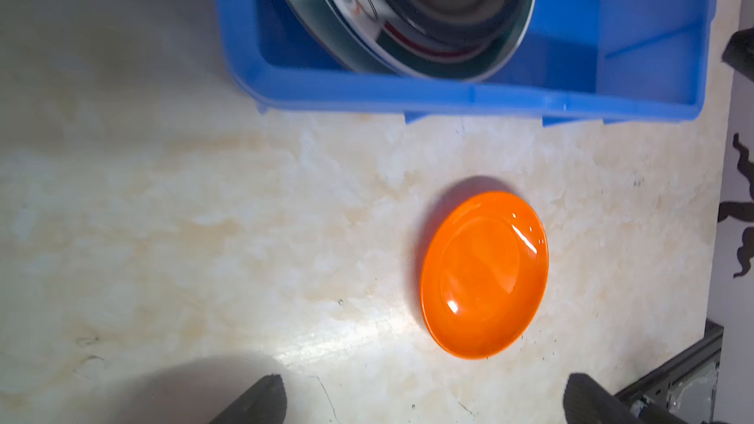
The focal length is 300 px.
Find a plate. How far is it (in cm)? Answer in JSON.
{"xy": [484, 274], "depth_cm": 30.1}
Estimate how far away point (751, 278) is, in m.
0.563
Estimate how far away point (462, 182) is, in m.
0.278
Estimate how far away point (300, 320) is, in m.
0.224
